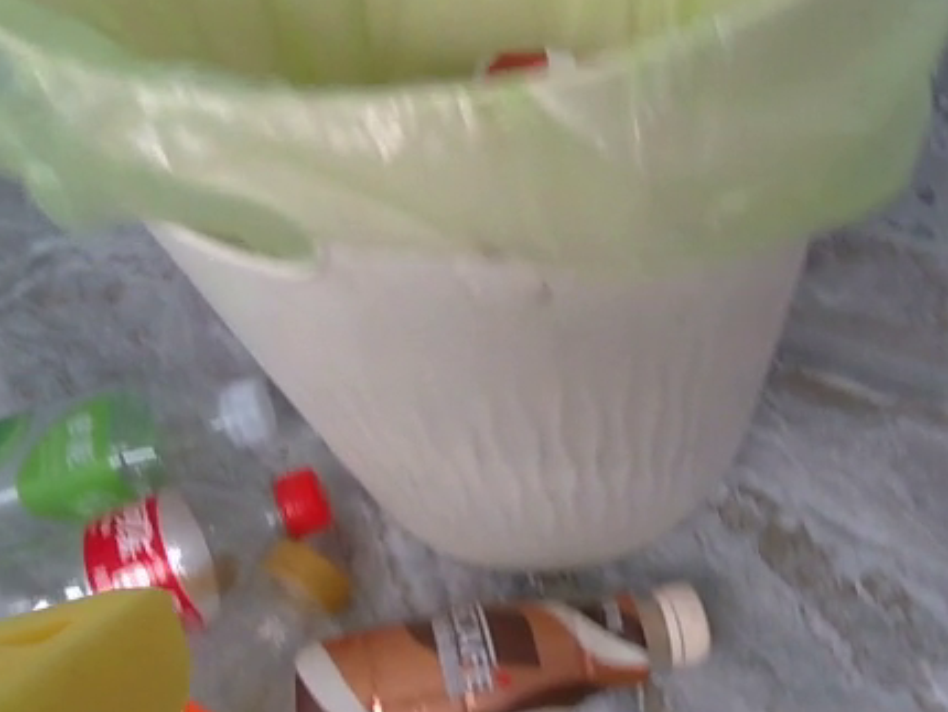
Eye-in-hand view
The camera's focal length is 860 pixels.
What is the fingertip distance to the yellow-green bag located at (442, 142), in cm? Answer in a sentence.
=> The fingertips are 9.5 centimeters from the yellow-green bag located at (442, 142).
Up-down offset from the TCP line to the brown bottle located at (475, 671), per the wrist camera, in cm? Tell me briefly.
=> Just 19.3 centimeters down.
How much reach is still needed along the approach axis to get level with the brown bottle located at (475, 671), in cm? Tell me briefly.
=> Roughly 16.3 centimeters.
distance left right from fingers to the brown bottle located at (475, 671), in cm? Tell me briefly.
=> 4.7 centimeters to the left, approximately.
